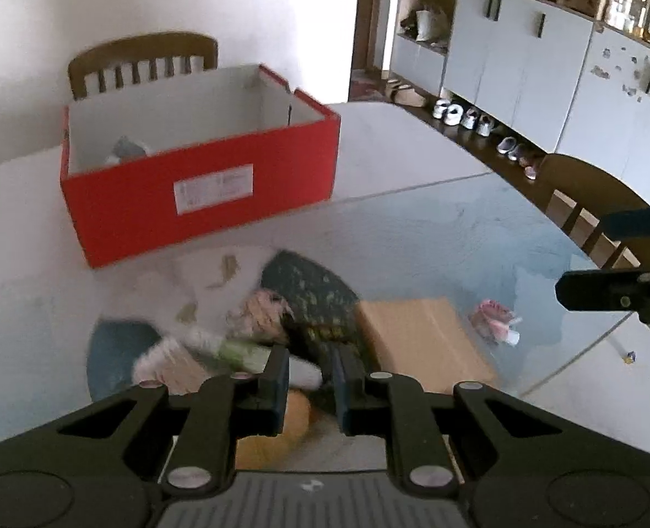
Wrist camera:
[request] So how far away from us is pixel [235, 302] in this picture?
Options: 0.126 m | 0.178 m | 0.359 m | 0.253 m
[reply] 0.359 m
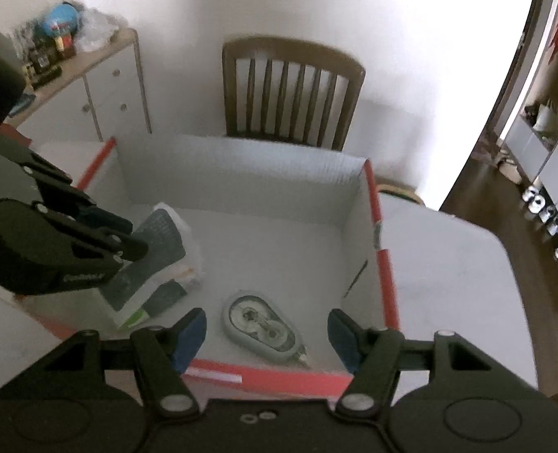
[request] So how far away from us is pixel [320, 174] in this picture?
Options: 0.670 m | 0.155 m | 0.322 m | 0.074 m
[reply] 0.322 m
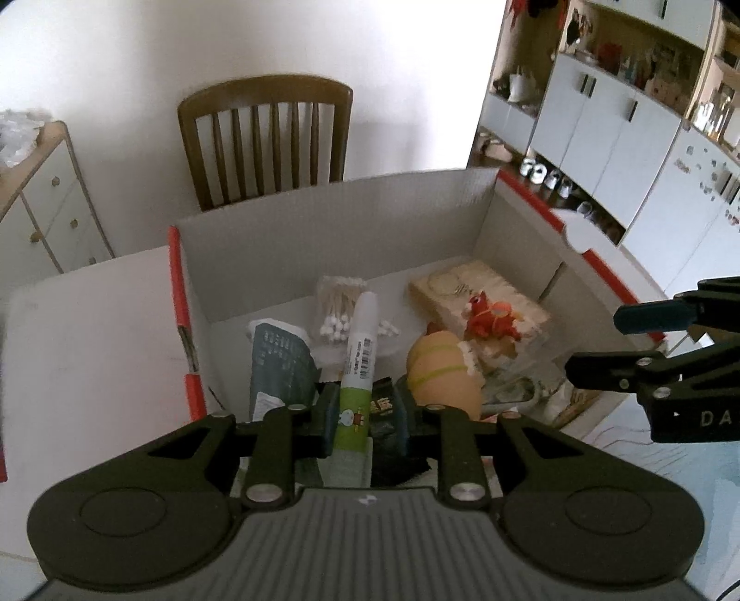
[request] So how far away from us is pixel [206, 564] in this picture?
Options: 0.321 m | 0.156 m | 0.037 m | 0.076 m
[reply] 0.037 m
